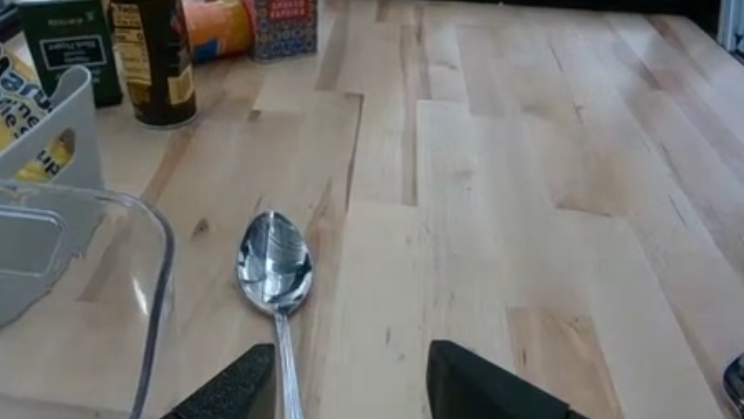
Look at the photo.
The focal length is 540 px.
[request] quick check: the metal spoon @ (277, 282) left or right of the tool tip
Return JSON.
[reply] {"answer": "left"}
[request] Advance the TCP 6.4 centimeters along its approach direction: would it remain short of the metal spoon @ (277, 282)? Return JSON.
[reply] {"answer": true}
